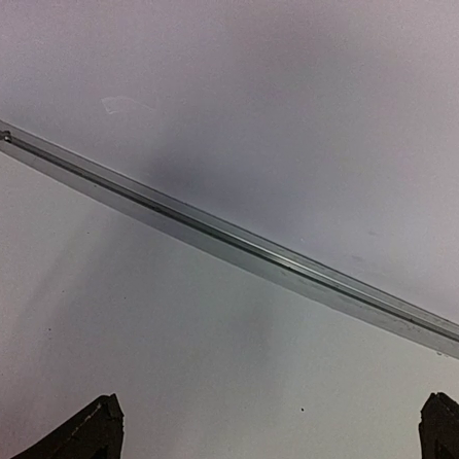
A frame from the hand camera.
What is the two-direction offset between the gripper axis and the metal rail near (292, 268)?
1.7 cm to the right / 6.0 cm down
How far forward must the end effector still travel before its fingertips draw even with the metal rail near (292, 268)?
19.8 cm
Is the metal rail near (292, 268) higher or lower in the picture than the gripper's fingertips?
higher
